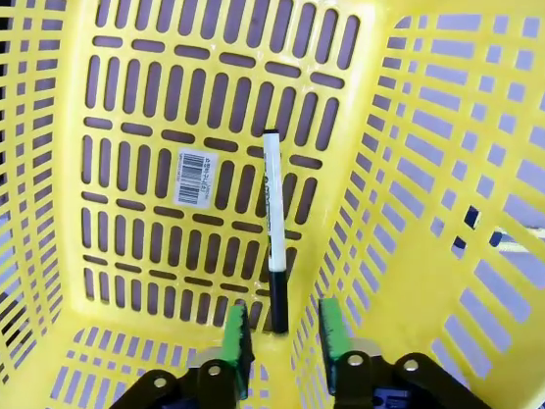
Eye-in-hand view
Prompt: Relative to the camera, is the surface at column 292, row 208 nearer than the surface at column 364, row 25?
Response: No.

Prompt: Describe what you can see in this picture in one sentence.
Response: A gripper with green-tipped fingers reaches into a yellow slotted plastic basket holding a white and black marker, with a white barcode sticker on the basket.

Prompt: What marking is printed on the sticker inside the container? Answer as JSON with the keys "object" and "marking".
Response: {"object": "white sticker", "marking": "black barcode"}

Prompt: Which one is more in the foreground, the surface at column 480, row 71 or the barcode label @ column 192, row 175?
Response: surface at column 480, row 71

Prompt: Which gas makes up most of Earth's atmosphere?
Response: Nitrogen

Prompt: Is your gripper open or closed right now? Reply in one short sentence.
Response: My gripper is open.

